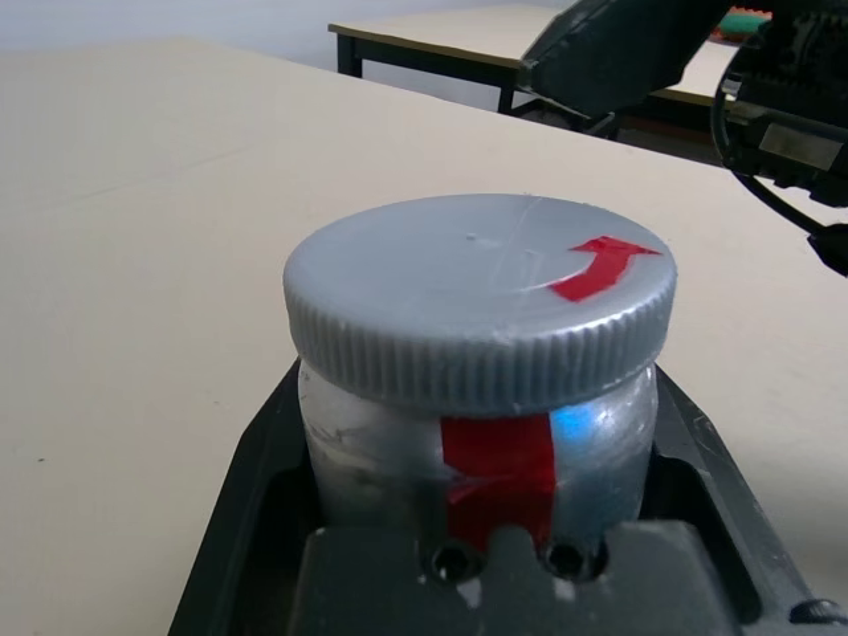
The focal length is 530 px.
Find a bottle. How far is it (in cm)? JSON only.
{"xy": [478, 334], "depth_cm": 6.2}
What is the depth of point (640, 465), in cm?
7.8
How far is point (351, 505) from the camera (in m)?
0.077
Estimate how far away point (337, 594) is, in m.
0.056
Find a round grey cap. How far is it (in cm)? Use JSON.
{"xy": [472, 304], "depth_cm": 6.8}
